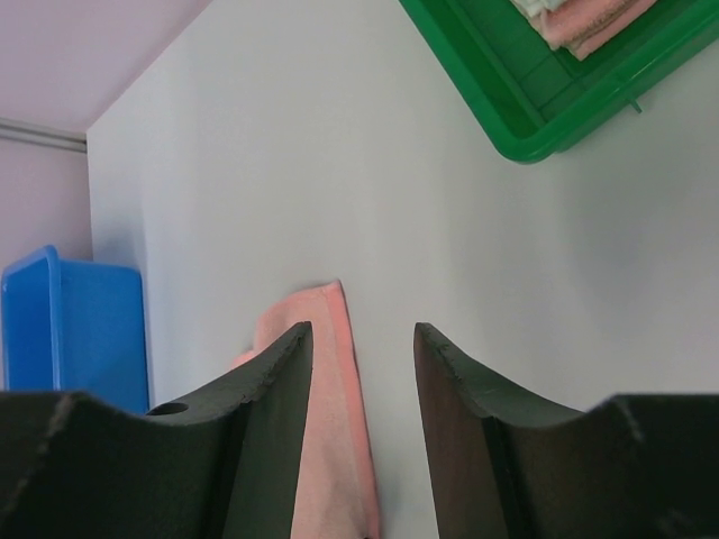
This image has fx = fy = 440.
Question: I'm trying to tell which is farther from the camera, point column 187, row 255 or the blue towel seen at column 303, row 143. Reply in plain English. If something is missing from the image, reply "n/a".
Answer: n/a

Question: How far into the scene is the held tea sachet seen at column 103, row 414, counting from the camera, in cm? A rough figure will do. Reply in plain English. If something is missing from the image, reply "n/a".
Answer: n/a

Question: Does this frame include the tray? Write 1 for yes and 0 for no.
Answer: 1

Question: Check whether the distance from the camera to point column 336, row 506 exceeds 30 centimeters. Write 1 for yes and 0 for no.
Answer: 1

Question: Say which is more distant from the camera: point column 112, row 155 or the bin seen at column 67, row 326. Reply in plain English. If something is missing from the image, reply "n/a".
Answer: Depth comparison of point column 112, row 155 and the bin seen at column 67, row 326: the farther is point column 112, row 155.

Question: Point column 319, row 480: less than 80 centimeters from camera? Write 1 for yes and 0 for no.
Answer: 1

